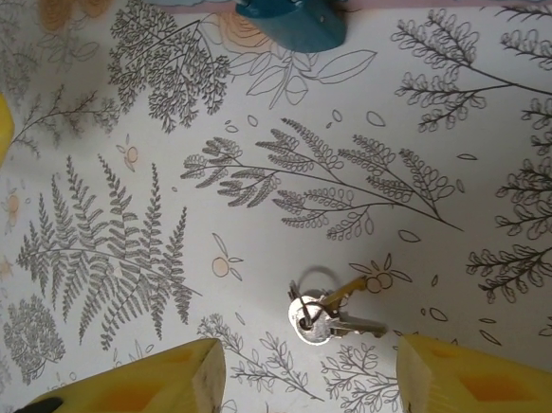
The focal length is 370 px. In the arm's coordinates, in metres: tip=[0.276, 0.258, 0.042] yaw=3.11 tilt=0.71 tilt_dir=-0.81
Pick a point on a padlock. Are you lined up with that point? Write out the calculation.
Padlock: at (290, 19)
Spot straight below the gripper: (356, 326)
Gap right in the image ≈ -0.006 m
Gap up in the image ≈ 0.090 m
Image right, in the arm's axes = (cos(yaw), sin(yaw)) = (cos(3.11), sin(3.11)) = (-1.000, 0.032)
Image up, in the arm's axes = (-sin(yaw), cos(yaw)) = (-0.032, -1.000)
Move = gap right × image right + gap up × image up = -0.006 × (-1.000, 0.032) + 0.090 × (-0.032, -1.000) = (0.003, -0.090) m
Goal = tip + move = (0.276, 0.258) + (0.003, -0.090) = (0.279, 0.168) m
Length of the move = √(0.003² + (-0.090)²) = 0.090 m
Lined up (within 0.02 m)? 0.090 ≥ 0.02, so no
